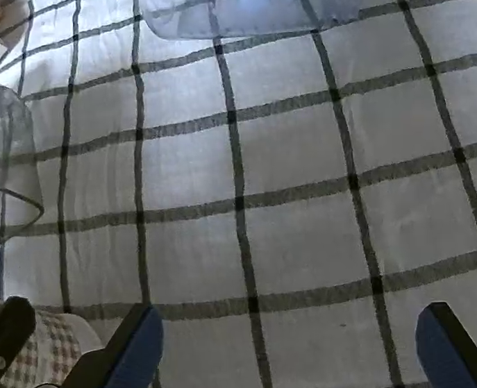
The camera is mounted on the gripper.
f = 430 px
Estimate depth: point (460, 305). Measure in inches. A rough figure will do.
7 inches
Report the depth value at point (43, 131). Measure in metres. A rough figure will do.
0.28 metres
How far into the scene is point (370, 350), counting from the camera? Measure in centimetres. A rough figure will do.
18 centimetres
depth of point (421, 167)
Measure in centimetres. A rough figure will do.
20 centimetres
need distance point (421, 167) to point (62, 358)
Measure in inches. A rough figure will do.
8 inches
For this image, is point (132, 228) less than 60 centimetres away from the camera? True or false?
true
